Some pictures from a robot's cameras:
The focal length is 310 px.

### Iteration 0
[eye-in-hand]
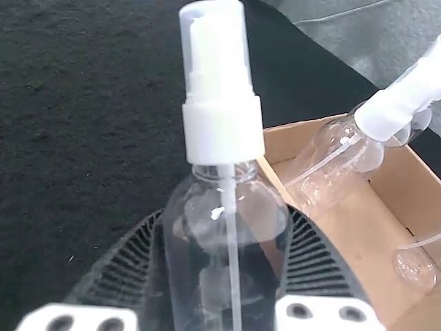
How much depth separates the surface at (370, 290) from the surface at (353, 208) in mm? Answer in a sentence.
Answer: Subtracting the depth of the surface at (370, 290) from that of the surface at (353, 208) gives 40 mm.
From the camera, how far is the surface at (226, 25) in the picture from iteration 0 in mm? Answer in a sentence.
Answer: Relative to the camera, the surface at (226, 25) in the picture from iteration 0 sits at a depth of 95 mm.
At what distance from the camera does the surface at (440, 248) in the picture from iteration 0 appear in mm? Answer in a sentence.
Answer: Along the camera's viewing axis, the surface at (440, 248) in the picture from iteration 0 is 253 mm out.

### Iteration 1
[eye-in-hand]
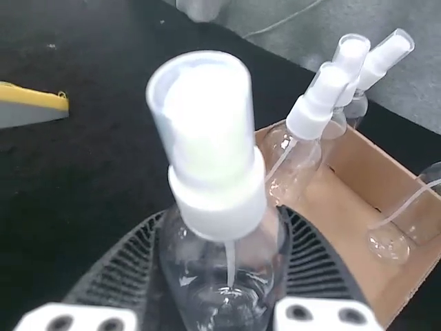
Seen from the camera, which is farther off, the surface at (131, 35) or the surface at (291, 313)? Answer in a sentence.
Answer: Ranking the surface at (131, 35) and the surface at (291, 313) by depth, the farther comes out as the surface at (131, 35).
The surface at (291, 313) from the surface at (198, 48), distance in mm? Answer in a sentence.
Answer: The surface at (291, 313) and the surface at (198, 48) sit about 395 mm from each other.
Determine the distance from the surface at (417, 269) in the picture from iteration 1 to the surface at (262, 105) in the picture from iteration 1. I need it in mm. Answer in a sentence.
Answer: The Euclidean distance from the surface at (417, 269) in the picture from iteration 1 to the surface at (262, 105) in the picture from iteration 1 measures 220 mm.
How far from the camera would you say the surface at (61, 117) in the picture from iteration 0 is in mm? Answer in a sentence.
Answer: The camera sees the surface at (61, 117) in the picture from iteration 0 at a depth of 235 mm.
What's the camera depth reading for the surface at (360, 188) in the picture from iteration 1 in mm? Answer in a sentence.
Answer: The z-distance from the camera to the surface at (360, 188) in the picture from iteration 1 is 290 mm.
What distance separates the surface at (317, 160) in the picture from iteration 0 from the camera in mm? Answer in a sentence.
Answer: The surface at (317, 160) in the picture from iteration 0 lies at roughly 191 mm from the camera.
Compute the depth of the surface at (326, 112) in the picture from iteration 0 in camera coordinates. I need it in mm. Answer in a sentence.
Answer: The distance from the camera to the surface at (326, 112) in the picture from iteration 0 is 337 mm.
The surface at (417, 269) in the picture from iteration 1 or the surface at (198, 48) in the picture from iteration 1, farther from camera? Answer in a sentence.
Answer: Of the surface at (417, 269) in the picture from iteration 1 and the surface at (198, 48) in the picture from iteration 1, the more remote from the camera is the surface at (198, 48) in the picture from iteration 1.
